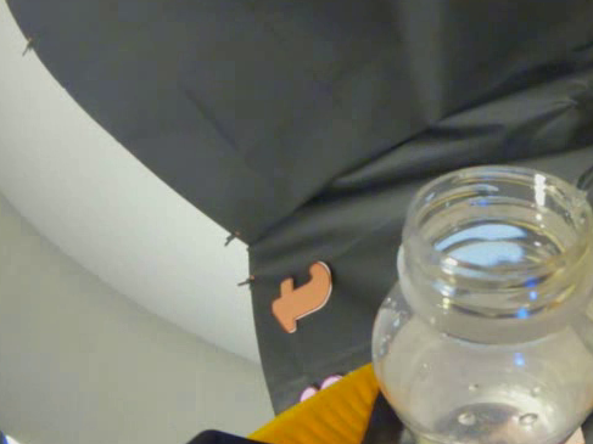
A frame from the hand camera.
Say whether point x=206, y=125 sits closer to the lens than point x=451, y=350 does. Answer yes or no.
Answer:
No
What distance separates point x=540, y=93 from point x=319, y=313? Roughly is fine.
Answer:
About 1.0 m
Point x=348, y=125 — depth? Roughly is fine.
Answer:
About 1.2 m
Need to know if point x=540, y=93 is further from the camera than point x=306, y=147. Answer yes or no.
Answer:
No
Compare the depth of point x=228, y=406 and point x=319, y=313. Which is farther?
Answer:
Point x=228, y=406
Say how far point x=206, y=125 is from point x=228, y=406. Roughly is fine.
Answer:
About 2.8 m
